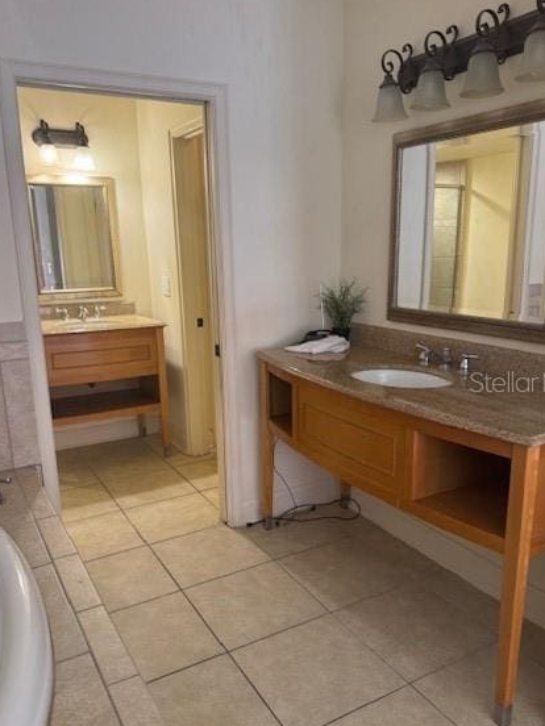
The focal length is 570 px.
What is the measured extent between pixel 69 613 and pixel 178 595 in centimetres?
97

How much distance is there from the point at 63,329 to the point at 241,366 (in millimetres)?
1327

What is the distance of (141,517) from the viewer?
9.55 ft

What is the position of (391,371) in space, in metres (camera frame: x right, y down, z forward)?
(0.47, 0.03, 2.23)

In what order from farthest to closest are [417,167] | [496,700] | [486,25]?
[417,167]
[486,25]
[496,700]

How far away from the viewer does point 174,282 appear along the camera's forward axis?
3595 millimetres

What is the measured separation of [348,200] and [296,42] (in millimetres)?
704

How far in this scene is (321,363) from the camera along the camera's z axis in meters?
2.33

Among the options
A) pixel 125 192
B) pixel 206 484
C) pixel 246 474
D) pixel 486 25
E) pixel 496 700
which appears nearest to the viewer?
pixel 496 700

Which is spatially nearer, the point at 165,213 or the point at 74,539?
the point at 74,539

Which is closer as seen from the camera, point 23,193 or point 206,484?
point 23,193

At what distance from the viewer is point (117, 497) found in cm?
316

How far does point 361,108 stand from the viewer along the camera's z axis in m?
2.58

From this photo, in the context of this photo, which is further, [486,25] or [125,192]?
[125,192]

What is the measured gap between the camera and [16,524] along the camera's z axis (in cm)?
175

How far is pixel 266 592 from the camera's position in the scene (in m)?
2.25

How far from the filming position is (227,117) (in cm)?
242

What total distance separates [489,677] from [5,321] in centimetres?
207

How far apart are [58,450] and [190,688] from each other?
97.8 inches

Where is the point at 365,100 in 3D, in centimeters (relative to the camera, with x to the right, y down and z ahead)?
(41, -117, 256)

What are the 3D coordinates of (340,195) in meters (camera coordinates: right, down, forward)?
(0.33, -0.81, 2.76)

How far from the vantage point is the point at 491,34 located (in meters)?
1.87

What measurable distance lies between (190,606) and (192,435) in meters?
1.66
